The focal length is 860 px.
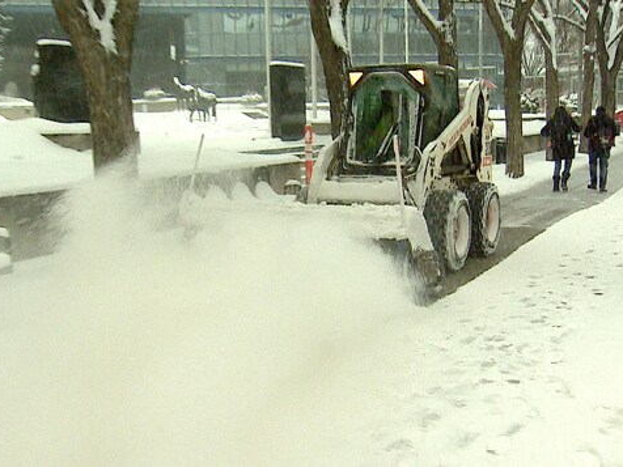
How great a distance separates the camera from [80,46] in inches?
391

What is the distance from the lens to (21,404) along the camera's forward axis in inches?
206

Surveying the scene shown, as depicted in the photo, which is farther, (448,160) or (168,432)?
(448,160)

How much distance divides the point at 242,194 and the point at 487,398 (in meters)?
6.10

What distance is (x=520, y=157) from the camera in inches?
846

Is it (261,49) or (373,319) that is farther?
(261,49)

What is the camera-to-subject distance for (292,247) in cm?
767

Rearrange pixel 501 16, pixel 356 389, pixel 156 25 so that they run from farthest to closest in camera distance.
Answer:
pixel 156 25
pixel 501 16
pixel 356 389

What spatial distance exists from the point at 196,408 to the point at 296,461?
85 centimetres

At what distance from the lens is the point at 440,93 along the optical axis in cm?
1028

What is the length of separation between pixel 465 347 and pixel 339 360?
3.38 ft

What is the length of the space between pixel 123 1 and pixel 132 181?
2096 mm

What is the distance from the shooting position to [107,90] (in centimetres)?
1011

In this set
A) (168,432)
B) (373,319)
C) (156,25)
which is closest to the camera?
(168,432)

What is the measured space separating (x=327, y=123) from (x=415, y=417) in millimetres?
23917

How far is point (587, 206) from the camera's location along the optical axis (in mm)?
15593

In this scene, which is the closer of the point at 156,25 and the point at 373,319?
the point at 373,319

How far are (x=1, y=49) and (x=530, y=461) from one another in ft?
190

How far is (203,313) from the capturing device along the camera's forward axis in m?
6.46

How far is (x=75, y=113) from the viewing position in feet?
53.4

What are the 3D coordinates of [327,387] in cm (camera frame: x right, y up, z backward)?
(11, -104, -582)

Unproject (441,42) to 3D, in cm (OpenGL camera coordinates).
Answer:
(287, 421, -1917)

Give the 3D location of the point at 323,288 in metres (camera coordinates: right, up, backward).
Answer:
(0.11, -0.47, -7.42)
